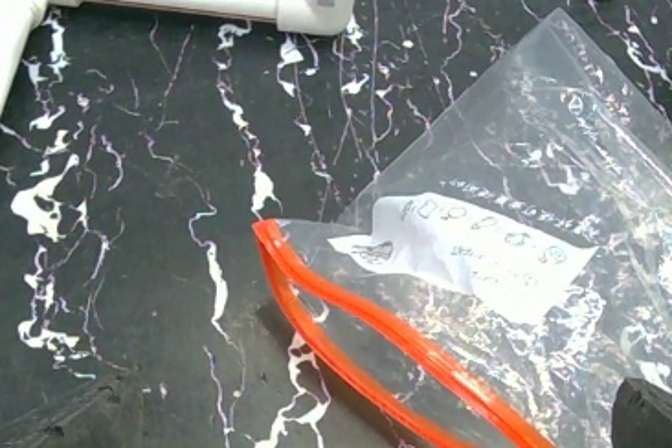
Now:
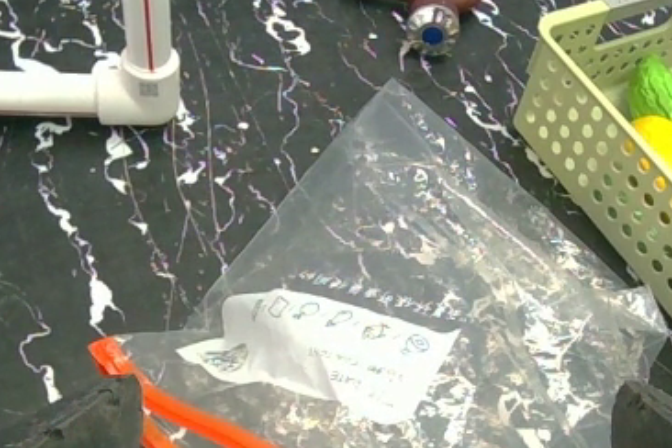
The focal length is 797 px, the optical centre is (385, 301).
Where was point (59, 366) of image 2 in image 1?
[221, 243]
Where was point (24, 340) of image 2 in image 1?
[193, 217]
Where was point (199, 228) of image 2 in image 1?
[357, 135]
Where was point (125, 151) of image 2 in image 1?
[297, 57]
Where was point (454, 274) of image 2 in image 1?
[595, 205]
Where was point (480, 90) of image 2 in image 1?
[644, 32]
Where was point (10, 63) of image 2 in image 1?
out of view
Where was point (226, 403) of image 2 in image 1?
[371, 289]
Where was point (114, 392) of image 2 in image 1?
on the gripper
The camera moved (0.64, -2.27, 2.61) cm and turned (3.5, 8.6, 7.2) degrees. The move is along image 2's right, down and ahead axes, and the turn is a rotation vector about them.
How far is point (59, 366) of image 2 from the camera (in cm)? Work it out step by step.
In image 1: (221, 243)
Lens distortion: small
With the camera's turn undone = (221, 243) rotated by (-3.5, -8.6, -7.2) degrees = (89, 320)
Shift in y = 320 - 366 = -46 px
Pixels from centre = 320 - 301 = 19 px
Depth = (focal length * move down - pixels from centre * move ahead) / shift = (797 * (-2.27) - 19 * 2.61) / (-46) = (-1809.19 - 49.59) / (-46) = -1858.78 / (-46) = 40.4 cm
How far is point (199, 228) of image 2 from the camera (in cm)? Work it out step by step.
In image 1: (357, 135)
Lens distortion: small
With the camera's turn undone = (357, 135) rotated by (-3.5, -8.6, -7.2) degrees = (219, 195)
Shift in y = 195 - 228 = -33 px
Pixels from centre = 195 - 301 = -106 px
Depth = (focal length * move down - pixels from centre * move ahead) / shift = (797 * (-2.27) - (-106) * 2.61) / (-33) = (-1809.19 - (-276.66)) / (-33) = -1532.53 / (-33) = 46.4 cm
